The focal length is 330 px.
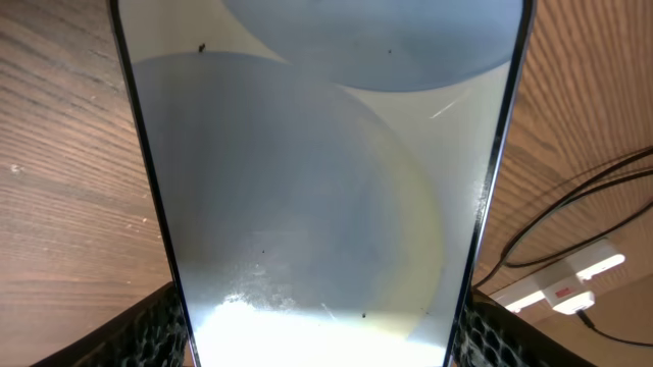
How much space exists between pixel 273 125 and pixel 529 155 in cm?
24.0

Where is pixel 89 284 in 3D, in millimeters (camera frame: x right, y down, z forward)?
(-171, 73, 236)

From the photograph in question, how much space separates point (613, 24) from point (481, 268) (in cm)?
29.8

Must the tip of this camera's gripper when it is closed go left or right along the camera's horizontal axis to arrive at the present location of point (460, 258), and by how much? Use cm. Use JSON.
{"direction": "right", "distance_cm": 3.2}

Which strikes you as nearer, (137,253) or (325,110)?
(325,110)

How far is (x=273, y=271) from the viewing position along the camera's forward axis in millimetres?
78

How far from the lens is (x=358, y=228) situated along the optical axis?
73 mm

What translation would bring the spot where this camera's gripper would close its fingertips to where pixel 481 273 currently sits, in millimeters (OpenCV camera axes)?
(195, 80, 322)

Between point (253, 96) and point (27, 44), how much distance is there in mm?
113

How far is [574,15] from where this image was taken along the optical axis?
0.161m

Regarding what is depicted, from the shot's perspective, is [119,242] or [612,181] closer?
[119,242]

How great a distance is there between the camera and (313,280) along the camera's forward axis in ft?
0.258

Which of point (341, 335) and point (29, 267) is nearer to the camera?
point (341, 335)

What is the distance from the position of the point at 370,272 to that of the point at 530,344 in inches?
1.32

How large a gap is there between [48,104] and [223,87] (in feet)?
0.394

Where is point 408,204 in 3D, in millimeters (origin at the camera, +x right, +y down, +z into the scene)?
(17, 4, 71)

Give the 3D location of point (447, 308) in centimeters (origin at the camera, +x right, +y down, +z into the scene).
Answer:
(3.0, 3.1, 8.3)

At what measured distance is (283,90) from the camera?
2.42 inches

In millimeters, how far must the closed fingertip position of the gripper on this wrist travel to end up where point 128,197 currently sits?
142

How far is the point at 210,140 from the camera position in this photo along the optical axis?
0.065 meters

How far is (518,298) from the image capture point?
47.6 centimetres

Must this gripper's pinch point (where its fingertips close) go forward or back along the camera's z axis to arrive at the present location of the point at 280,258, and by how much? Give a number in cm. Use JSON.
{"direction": "back", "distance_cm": 1.9}

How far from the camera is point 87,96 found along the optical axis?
0.135 m

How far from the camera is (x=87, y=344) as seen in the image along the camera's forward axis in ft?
0.200

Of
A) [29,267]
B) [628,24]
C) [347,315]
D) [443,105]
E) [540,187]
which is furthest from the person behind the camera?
[540,187]

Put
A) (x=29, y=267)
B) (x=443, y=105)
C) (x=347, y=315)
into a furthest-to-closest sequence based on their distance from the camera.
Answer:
(x=29, y=267) → (x=347, y=315) → (x=443, y=105)
